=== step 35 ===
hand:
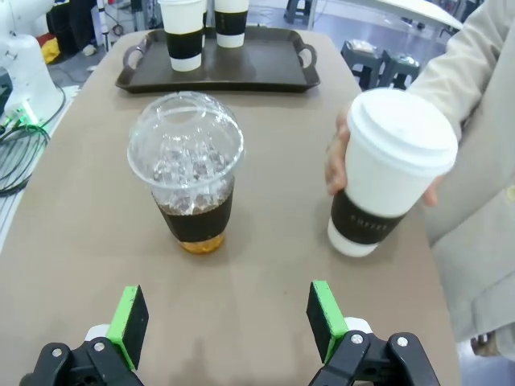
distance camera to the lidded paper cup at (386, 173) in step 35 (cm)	18
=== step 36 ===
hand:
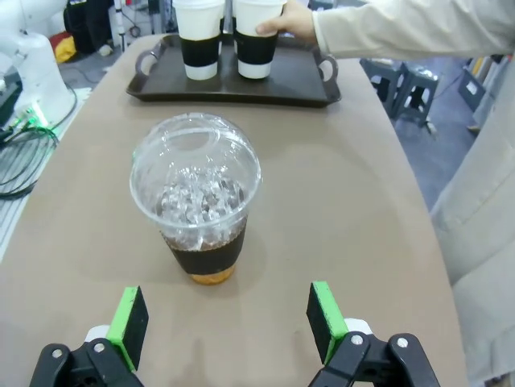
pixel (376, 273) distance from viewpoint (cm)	28
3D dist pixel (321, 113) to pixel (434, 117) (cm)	164
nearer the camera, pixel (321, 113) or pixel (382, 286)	pixel (382, 286)
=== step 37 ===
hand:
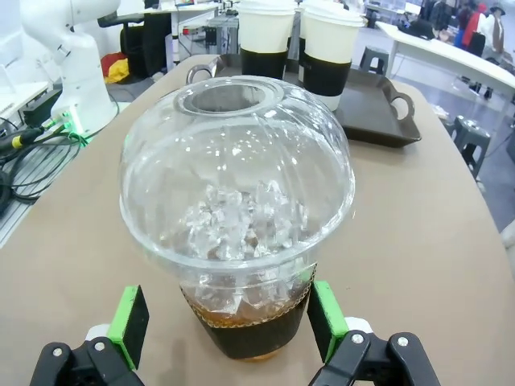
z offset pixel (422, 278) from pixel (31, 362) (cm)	6
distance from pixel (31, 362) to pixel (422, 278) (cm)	32
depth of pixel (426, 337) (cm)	17
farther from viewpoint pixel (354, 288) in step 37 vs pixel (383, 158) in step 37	pixel (383, 158) in step 37
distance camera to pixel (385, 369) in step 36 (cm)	8
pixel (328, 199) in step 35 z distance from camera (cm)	35
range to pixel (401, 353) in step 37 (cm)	7
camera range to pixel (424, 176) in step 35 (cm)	17
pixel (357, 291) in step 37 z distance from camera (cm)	22
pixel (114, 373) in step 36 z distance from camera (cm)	7
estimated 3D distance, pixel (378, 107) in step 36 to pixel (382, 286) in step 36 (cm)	32
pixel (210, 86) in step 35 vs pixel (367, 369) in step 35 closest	pixel (367, 369) in step 35
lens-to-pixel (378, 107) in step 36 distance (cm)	45
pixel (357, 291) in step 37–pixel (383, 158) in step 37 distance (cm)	19
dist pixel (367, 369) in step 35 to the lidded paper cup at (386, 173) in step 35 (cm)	14
